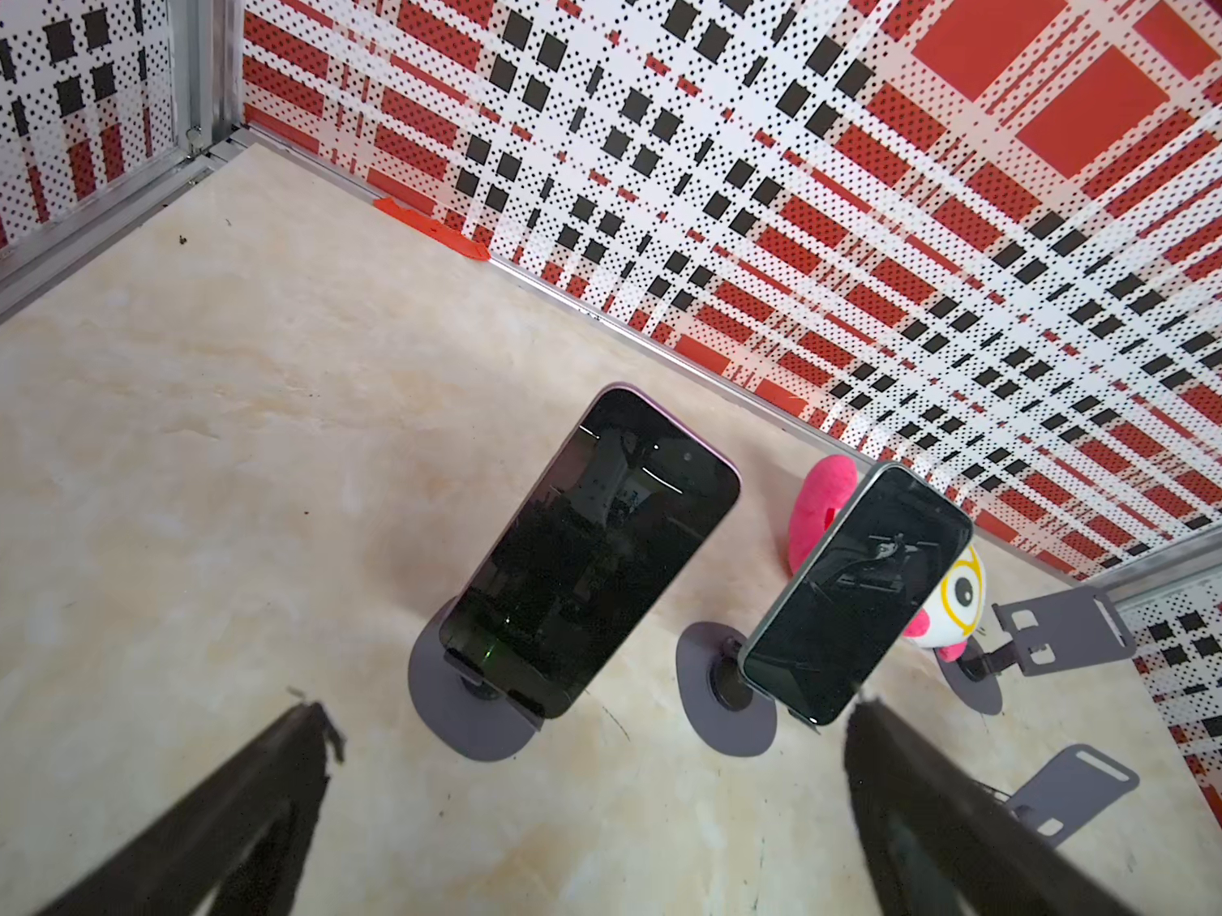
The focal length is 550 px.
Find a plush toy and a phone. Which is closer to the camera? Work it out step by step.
Plush toy: pixel (950, 614), depth ~ 45.0 cm
Phone: pixel (636, 488), depth ~ 22.7 cm
Depths: 22.7 < 45.0
Closer to the camera: phone
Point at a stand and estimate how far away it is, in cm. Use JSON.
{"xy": [729, 711], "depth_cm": 37.4}
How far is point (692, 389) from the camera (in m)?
0.570
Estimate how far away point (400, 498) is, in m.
0.350
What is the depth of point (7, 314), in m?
0.304
